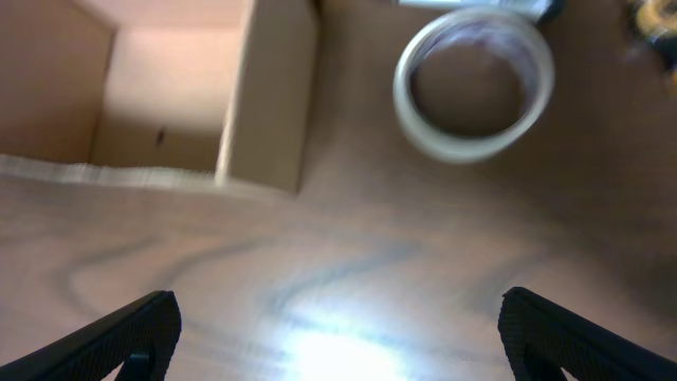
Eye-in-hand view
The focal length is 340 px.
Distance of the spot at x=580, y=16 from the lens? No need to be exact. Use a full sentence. From the lens, the spot at x=580, y=16 is about 9 inches away.
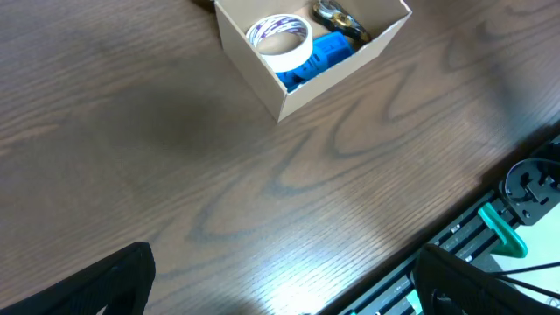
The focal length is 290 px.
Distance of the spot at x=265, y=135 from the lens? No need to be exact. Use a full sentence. From the lens, the spot at x=265, y=135 is about 15 inches away.
